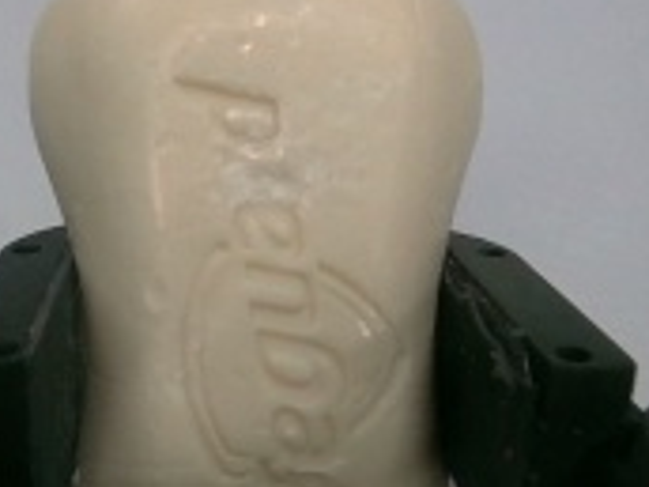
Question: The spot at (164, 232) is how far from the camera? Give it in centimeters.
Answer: 7.4 cm

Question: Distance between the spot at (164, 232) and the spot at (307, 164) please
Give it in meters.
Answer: 0.014 m

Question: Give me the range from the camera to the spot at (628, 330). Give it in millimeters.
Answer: 226 mm

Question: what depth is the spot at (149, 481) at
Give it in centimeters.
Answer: 7.2 cm

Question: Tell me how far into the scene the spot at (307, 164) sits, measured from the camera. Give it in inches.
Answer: 3.0 in

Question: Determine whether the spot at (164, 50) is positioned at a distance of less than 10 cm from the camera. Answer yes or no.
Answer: yes

